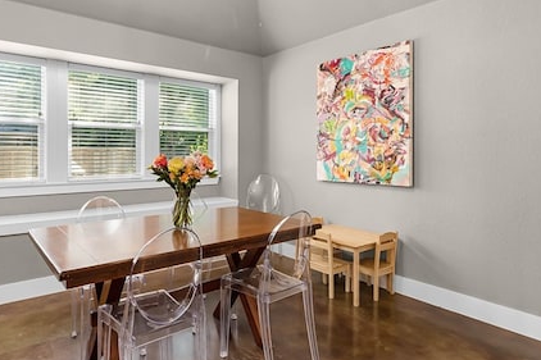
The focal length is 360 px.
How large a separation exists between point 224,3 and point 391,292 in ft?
10.8

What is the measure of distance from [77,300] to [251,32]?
11.1ft

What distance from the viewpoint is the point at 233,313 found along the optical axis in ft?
9.58

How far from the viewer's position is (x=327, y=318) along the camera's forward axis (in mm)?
2938

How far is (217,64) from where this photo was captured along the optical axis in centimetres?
427

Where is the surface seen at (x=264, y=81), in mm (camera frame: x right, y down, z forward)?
(-100, -1308, 4731)

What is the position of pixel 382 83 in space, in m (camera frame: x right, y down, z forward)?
(1.02, -0.90, 3.46)

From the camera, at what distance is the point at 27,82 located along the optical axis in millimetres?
3174

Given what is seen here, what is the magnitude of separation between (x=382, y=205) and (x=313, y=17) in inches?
80.2

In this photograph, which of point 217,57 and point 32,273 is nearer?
point 32,273

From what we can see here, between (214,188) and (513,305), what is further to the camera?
(214,188)

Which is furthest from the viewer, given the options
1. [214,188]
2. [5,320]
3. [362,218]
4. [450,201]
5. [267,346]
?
[214,188]

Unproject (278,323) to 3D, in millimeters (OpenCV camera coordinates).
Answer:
(45, 1090, 2814)

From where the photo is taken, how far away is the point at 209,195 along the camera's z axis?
474 cm

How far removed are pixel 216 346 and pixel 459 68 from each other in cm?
282

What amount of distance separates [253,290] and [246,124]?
9.33 feet

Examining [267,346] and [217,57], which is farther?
[217,57]

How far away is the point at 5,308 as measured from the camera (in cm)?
279

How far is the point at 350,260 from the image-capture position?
12.1ft

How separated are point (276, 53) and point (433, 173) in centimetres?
241

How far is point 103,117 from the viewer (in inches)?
146

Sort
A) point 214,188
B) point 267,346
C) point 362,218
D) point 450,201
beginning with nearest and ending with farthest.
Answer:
point 267,346
point 450,201
point 362,218
point 214,188

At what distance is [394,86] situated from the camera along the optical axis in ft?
11.1
